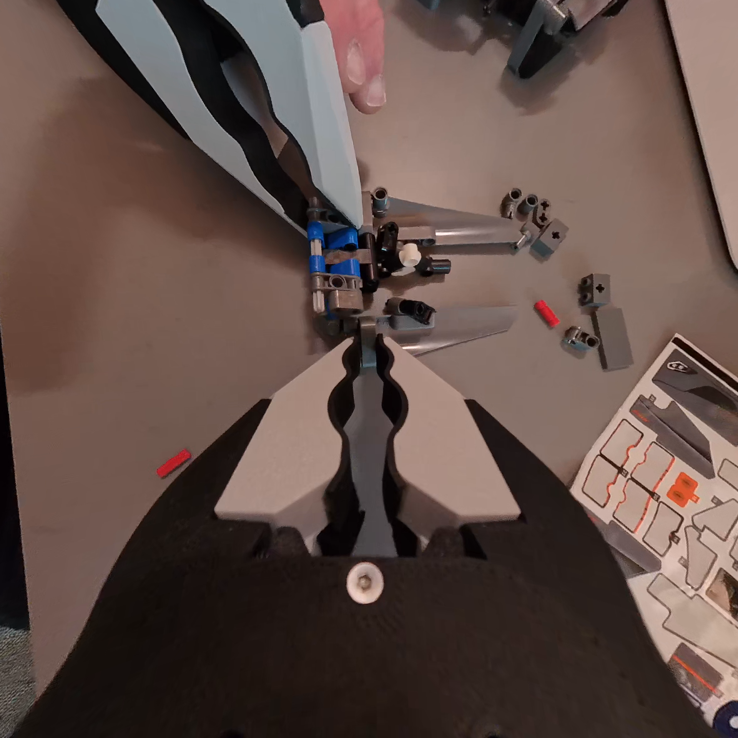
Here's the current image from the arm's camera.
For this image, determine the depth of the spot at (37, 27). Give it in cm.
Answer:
15.8 cm
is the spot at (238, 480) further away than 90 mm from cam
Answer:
Nope
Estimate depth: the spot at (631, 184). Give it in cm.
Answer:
18.0 cm
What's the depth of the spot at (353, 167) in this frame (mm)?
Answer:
123 mm
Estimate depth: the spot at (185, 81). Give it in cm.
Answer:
11.0 cm
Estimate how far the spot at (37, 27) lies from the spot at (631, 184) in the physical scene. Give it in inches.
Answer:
12.9 in
